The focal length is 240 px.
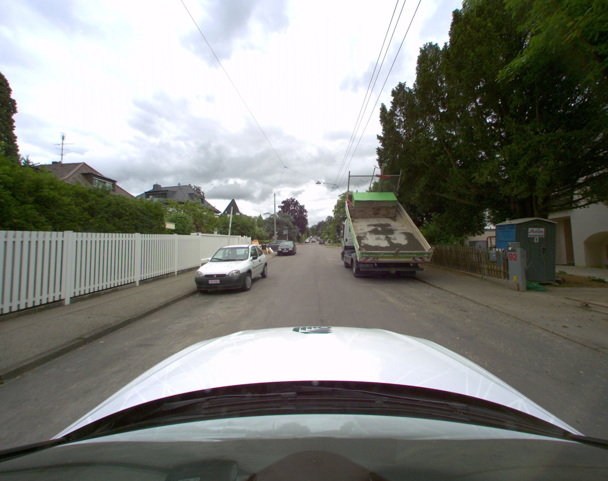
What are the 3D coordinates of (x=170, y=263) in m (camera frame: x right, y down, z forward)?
(-5.33, 0.91, 9.60)

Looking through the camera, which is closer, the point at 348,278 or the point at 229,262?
the point at 229,262

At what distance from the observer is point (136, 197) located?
366 inches

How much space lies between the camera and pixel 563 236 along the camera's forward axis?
1386 cm

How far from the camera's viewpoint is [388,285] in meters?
7.46

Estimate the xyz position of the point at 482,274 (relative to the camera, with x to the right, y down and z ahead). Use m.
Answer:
(6.22, 1.18, 8.09)

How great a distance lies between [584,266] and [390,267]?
39.6ft

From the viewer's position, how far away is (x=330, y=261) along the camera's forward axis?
15.5 meters

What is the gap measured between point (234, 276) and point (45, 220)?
14.5 ft

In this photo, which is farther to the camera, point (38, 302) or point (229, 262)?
point (229, 262)

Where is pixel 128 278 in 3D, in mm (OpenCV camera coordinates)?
(-5382, 1150, 7423)

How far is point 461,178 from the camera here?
27.4ft

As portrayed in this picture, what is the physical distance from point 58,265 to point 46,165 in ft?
8.26

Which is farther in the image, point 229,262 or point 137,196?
point 137,196

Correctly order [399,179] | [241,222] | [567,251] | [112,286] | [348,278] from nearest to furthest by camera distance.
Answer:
[112,286]
[348,278]
[399,179]
[567,251]
[241,222]

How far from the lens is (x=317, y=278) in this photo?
9.31 m

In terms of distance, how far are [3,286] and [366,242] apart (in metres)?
9.04

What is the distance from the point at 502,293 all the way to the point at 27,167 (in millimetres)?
11677

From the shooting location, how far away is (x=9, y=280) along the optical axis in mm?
4577

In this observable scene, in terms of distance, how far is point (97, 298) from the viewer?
6230 millimetres

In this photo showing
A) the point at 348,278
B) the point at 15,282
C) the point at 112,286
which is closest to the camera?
the point at 15,282

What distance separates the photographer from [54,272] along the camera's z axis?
17.5ft

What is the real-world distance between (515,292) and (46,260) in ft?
37.5
